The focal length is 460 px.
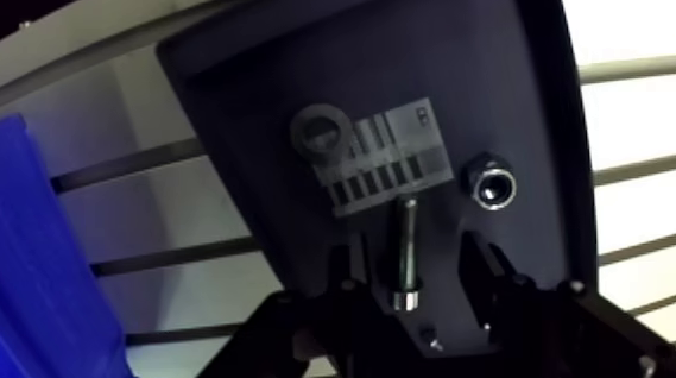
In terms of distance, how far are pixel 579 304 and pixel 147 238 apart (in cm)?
18.0

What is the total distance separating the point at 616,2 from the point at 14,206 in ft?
0.853

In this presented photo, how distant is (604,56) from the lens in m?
0.157

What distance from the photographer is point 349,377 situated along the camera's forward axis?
4.23 inches

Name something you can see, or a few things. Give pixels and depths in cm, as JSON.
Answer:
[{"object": "black tray", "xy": [251, 83], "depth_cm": 16.0}]

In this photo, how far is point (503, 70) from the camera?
6.18 inches

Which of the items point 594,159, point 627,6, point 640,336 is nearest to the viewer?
point 640,336

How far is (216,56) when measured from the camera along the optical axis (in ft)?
0.429

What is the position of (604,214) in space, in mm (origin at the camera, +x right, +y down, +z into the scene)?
(129, 11, 194)

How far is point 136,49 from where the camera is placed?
0.160 m

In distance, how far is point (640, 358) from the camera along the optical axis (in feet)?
0.307

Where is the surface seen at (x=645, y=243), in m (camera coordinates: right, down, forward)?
(0.168, 0.028, 0.206)

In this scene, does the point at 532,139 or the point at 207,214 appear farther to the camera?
the point at 207,214

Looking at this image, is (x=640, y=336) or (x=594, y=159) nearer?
(x=640, y=336)

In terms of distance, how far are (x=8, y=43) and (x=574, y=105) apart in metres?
0.229

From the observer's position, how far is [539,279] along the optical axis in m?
0.202

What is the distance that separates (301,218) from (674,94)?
0.179 meters

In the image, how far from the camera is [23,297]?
0.151 meters
